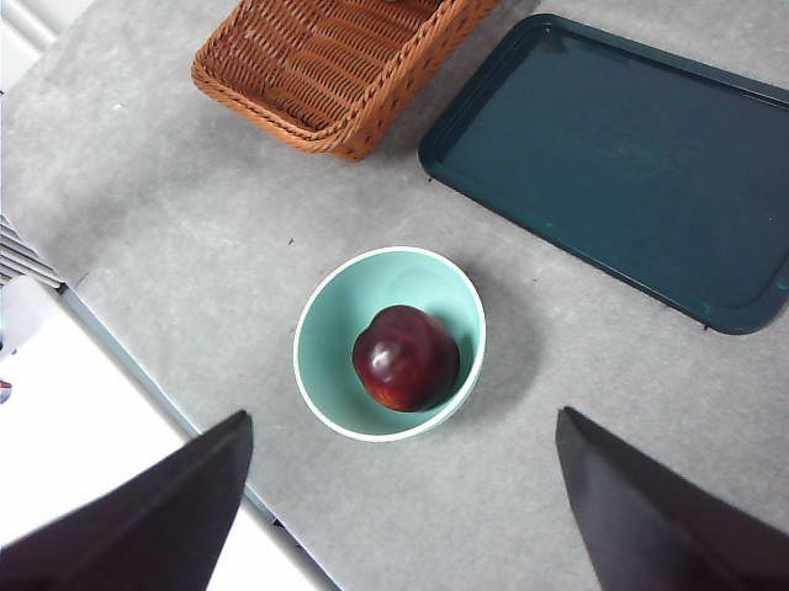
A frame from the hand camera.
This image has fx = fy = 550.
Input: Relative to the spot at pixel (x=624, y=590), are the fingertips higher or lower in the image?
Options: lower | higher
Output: higher
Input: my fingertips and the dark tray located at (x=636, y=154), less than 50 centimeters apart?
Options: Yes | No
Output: Yes
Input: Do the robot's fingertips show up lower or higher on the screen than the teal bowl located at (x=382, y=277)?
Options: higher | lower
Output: lower
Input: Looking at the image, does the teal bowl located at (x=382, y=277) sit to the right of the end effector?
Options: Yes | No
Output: No
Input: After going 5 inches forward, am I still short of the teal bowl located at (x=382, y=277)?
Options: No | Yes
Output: Yes
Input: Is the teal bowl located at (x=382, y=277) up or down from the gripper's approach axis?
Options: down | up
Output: down
